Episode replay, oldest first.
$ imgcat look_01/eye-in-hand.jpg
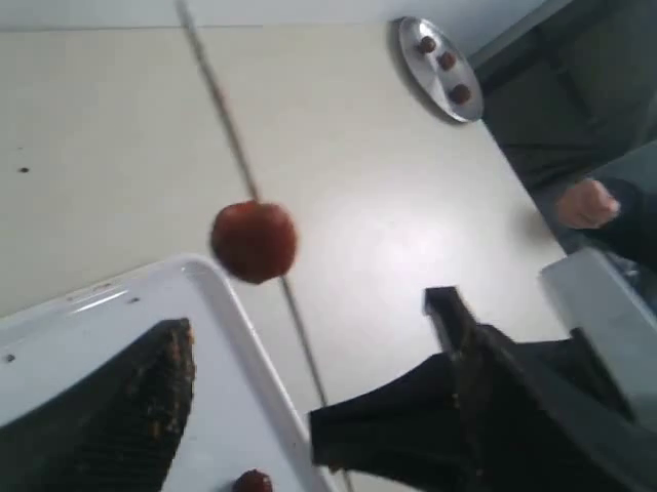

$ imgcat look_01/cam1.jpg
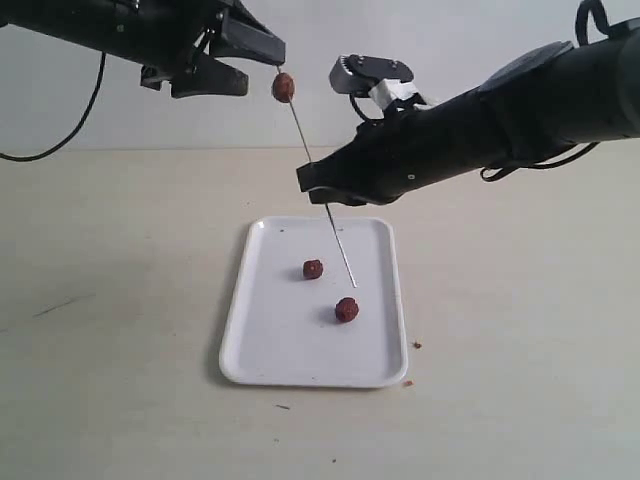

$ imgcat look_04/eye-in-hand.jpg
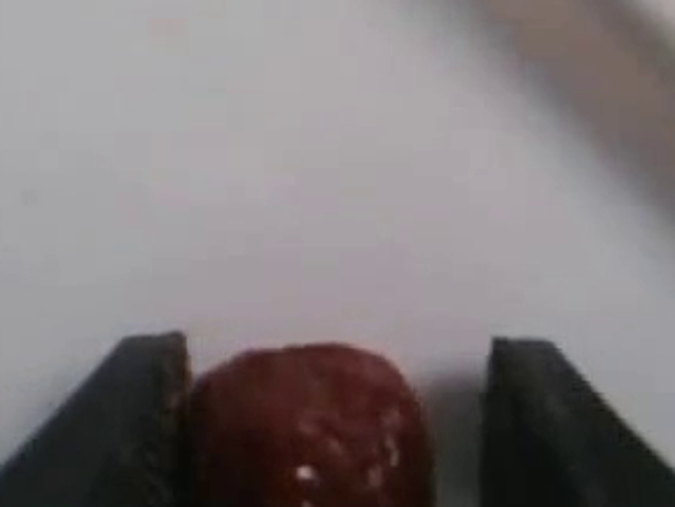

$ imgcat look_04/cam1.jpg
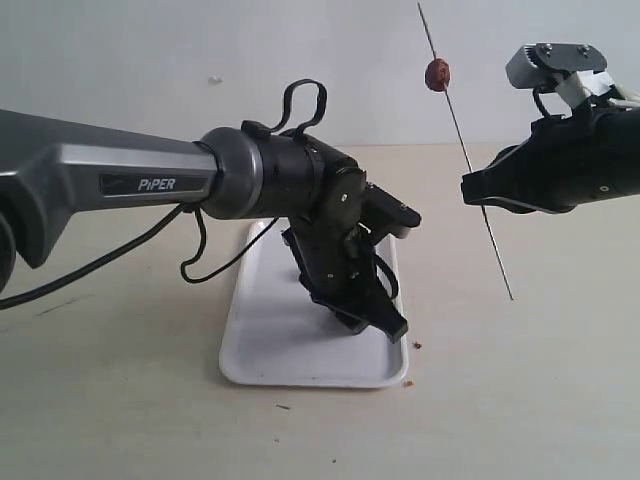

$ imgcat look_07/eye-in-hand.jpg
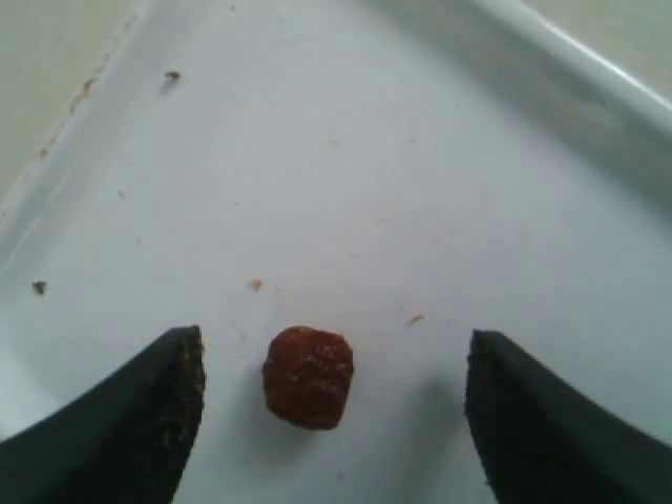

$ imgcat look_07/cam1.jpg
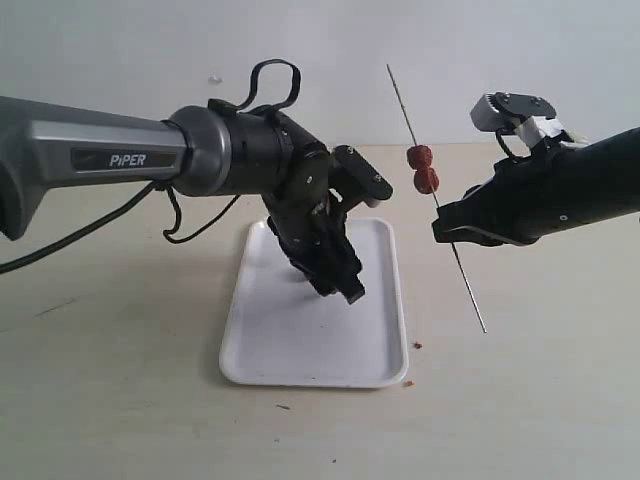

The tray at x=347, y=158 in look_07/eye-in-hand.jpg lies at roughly 14.5 centimetres from the camera.
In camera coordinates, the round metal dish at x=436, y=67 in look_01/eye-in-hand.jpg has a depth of 83.5 centimetres.
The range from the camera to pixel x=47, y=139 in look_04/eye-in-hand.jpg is 12.6 centimetres.
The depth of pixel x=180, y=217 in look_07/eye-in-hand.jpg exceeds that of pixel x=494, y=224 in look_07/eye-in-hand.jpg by 2.4 centimetres.
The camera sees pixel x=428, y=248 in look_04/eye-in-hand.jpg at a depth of 12.6 centimetres.
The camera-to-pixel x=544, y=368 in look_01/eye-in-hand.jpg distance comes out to 9.4 centimetres.
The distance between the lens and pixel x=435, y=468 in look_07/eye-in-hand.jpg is 13.9 centimetres.
